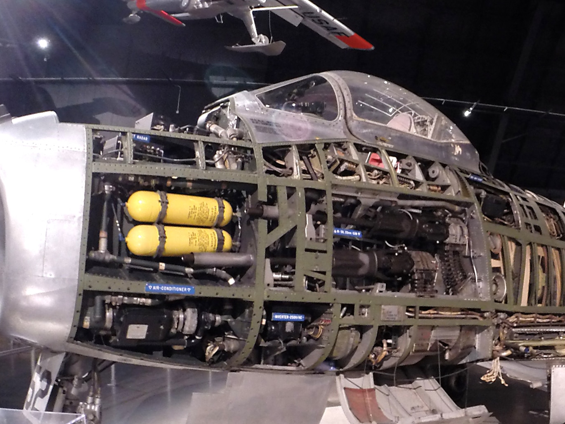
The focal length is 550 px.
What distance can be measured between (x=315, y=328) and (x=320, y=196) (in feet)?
3.71

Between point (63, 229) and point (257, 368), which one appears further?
point (257, 368)

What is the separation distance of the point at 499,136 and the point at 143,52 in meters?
10.5

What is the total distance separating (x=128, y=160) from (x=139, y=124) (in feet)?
3.49

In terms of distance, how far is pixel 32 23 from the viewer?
11.5 metres

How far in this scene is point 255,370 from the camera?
4631 millimetres

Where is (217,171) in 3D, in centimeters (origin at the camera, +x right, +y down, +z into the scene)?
(-50, -31, 429)

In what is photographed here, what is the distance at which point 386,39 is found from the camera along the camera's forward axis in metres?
14.8

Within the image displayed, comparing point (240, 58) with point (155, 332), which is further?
point (240, 58)

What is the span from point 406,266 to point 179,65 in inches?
396

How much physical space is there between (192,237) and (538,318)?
4325mm

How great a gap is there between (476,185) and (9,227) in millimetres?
4563

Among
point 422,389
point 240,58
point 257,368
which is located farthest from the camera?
point 240,58

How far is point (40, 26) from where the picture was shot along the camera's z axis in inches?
459

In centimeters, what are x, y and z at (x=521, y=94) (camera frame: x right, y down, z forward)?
(720, -353, 1582)

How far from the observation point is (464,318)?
530cm

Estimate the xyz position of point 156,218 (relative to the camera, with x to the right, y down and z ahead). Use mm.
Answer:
(-902, 44, 4047)

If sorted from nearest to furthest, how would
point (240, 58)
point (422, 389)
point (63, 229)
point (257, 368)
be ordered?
1. point (63, 229)
2. point (257, 368)
3. point (422, 389)
4. point (240, 58)

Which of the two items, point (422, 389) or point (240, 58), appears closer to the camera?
point (422, 389)

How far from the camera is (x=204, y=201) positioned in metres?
4.30

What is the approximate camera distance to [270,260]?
4444 mm

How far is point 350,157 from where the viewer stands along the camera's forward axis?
5.10 meters

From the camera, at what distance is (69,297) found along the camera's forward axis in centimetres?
386
